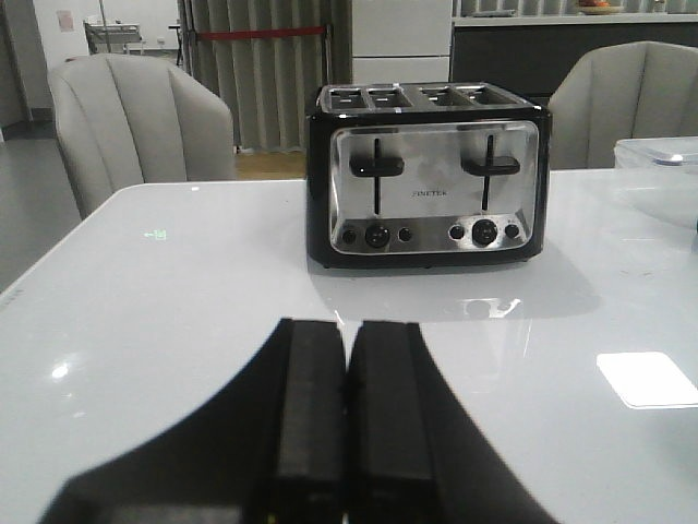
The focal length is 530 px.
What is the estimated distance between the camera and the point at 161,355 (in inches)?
18.01

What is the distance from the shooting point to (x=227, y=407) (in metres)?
0.081

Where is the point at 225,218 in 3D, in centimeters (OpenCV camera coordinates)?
(-17.7, -2.7, 76.1)

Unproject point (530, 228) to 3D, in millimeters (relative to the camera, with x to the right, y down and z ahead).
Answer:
(194, -10, 576)

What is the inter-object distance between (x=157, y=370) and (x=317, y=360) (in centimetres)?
38.1

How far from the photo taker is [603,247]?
65.0cm

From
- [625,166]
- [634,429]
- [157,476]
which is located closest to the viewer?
[157,476]

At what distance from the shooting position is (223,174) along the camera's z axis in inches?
64.55

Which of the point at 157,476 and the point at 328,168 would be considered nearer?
the point at 157,476

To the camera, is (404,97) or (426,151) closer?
(426,151)

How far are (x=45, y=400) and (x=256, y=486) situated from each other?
418 mm

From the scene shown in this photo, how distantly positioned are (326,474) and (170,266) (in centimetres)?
58.3

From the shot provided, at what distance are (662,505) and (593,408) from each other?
3.26 inches

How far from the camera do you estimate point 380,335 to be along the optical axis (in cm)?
10.8

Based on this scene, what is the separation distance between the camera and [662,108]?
5.248ft

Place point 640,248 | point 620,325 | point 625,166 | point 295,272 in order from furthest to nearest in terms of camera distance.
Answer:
point 625,166, point 640,248, point 295,272, point 620,325

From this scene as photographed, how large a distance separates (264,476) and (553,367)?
0.412 meters

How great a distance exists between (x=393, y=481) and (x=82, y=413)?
0.392 m

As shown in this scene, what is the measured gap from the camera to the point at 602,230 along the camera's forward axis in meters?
0.696

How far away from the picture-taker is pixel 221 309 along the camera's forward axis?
0.527 meters

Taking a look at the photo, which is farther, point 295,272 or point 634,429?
point 295,272

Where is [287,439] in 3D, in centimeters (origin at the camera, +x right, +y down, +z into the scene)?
(-0.9, 2.9, 7.8)

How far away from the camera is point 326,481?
0.234ft
